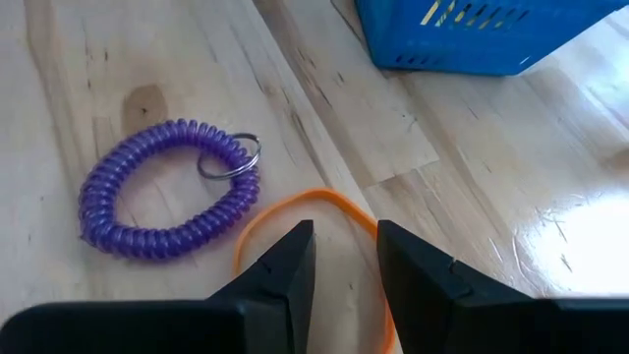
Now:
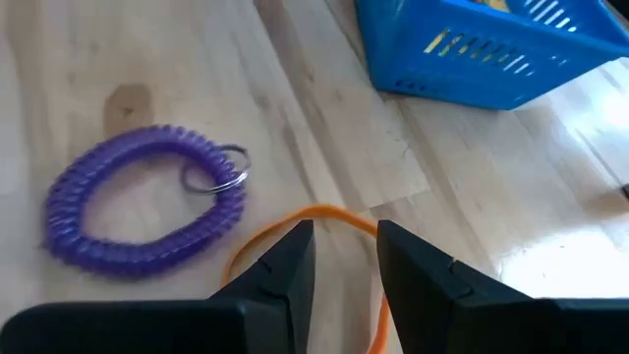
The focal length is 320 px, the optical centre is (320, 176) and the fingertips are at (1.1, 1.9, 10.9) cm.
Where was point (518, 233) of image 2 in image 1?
[533, 195]
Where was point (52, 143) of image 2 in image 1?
[80, 145]
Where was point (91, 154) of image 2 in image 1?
[115, 152]
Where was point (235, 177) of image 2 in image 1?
[248, 161]
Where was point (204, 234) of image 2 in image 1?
[224, 216]
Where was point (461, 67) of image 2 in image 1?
[459, 35]
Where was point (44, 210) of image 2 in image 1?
[80, 205]
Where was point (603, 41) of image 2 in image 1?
out of view
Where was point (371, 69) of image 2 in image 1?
[371, 47]
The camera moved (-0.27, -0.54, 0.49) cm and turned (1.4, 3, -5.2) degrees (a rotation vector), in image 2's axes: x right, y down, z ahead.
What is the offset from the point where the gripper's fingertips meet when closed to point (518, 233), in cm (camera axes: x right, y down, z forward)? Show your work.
Match in image 1: (533, 195)
Lens distortion: small
With the camera's turn undone = (533, 195) rotated by (-1.4, -3, 5.2) degrees = (507, 220)
Disparity in y = 220 − 233 = -13 px
Pixels from centre = 220 − 176 = 44 px
Depth = (focal length × move down − pixels from centre × move ahead) ÷ disparity = (320 × (-0.54) − 44 × 0.49) ÷ (-13) = (-172.8 − 21.56) ÷ (-13) = -194.36 ÷ (-13) = 15.0 cm
Right of the camera = (x − centre x) × depth ÷ focal length = (518 − 320) × 15.0 ÷ 320 = 9.3 cm
Down from the camera = (y − centre y) × depth ÷ focal length = (233 − 176) × 15.0 ÷ 320 = 2.7 cm
Offset = (right, down, depth) − fingertips = (9.3, 2.7, 15.0) − (1.1, 1.9, 10.9) = (8.2, 0.8, 4.1) cm
Is that point where the fingertips would close? no
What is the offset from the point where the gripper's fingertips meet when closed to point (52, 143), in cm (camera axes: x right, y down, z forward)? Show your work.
Match in image 1: (80, 145)
Lens distortion: small
With the camera's turn undone = (80, 145) rotated by (-1.4, -3, 5.2) degrees = (57, 129)
Disparity in y = 129 − 143 = -14 px
Pixels from centre = 129 − 176 = -47 px
Depth = (focal length × move down − pixels from centre × move ahead) ÷ disparity = (320 × (-0.54) − (-47) × 0.49) ÷ (-14) = (-172.8 − (-23.03)) ÷ (-14) = -149.77 ÷ (-14) = 10.7 cm
Right of the camera = (x − centre x) × depth ÷ focal length = (52 − 320) × 10.7 ÷ 320 = -9.0 cm
Down from the camera = (y − centre y) × depth ÷ focal length = (143 − 176) × 10.7 ÷ 320 = -1.1 cm
Offset = (right, down, depth) − fingertips = (-9.0, -1.1, 10.7) − (1.1, 1.9, 10.9) = (-10.1, -3.0, -0.2) cm
Is that point where the fingertips would close? no
